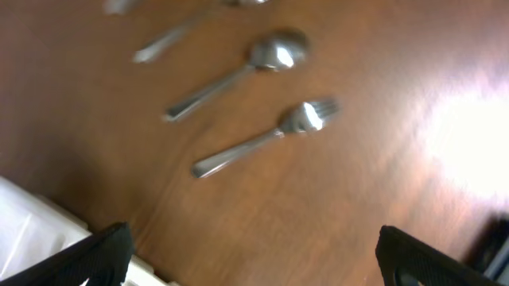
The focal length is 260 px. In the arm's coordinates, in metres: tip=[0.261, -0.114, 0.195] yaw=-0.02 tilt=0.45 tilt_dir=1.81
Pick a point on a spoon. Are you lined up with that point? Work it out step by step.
Spoon: at (280, 52)
Spot straight below the gripper: (275, 174)
Offset right in the picture ≈ 0.005 m
Offset up in the picture ≈ 0.140 m
Picture right, in the arm's axes = (cos(yaw), sin(yaw)) = (cos(-0.02), sin(-0.02)) = (1.000, -0.020)
Picture up, in the arm's axes = (-sin(yaw), cos(yaw)) = (0.020, 1.000)
Move = offset right × picture right + offset up × picture up = 0.005 × (1.000, -0.020) + 0.140 × (0.020, 1.000) = (0.008, 0.140) m
Target = tip + move = (0.261, -0.114) + (0.008, 0.140) = (0.269, 0.026) m
Length of the move = √(0.008² + 0.140²) = 0.140 m
Lined up (within 0.02 m)? 0.140 ≥ 0.02, so no
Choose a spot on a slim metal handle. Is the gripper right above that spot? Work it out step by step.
Slim metal handle: at (212, 164)
Spot straight below the gripper: (275, 174)
Offset right in the picture ≈ -0.073 m
Offset up in the picture ≈ 0.011 m
Picture right, in the arm's axes = (cos(yaw), sin(yaw)) = (cos(-0.02), sin(-0.02)) = (1.000, -0.020)
Picture up, in the arm's axes = (-sin(yaw), cos(yaw)) = (0.020, 1.000)
Move = offset right × picture right + offset up × picture up = -0.073 × (1.000, -0.020) + 0.011 × (0.020, 1.000) = (-0.073, 0.012) m
Target = tip + move = (0.261, -0.114) + (-0.073, 0.012) = (0.188, -0.102) m
Length of the move = √((-0.073)² + 0.012²) = 0.074 m
Lined up (within 0.02 m)? 0.074 ≥ 0.02, so no
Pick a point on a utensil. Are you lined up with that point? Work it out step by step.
Utensil: at (306, 120)
Spot straight below the gripper: (275, 174)
Offset right in the picture ≈ 0.035 m
Offset up in the picture ≈ 0.062 m
Picture right, in the arm's axes = (cos(yaw), sin(yaw)) = (cos(-0.02), sin(-0.02)) = (1.000, -0.020)
Picture up, in the arm's axes = (-sin(yaw), cos(yaw)) = (0.020, 1.000)
Move = offset right × picture right + offset up × picture up = 0.035 × (1.000, -0.020) + 0.062 × (0.020, 1.000) = (0.036, 0.061) m
Target = tip + move = (0.261, -0.114) + (0.036, 0.061) = (0.297, -0.053) m
Length of the move = √(0.036² + 0.061²) = 0.071 m
Lined up (within 0.02 m)? 0.071 ≥ 0.02, so no
